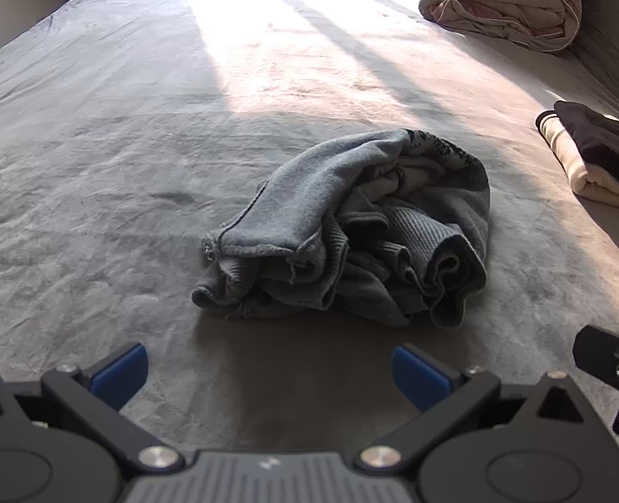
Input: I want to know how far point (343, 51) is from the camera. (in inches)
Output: 26
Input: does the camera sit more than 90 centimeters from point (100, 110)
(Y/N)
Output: N
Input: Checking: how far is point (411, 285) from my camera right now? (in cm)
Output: 27
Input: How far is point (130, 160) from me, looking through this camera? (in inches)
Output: 16
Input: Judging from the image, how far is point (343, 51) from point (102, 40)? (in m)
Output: 0.61
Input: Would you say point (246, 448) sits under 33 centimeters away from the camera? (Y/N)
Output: Y
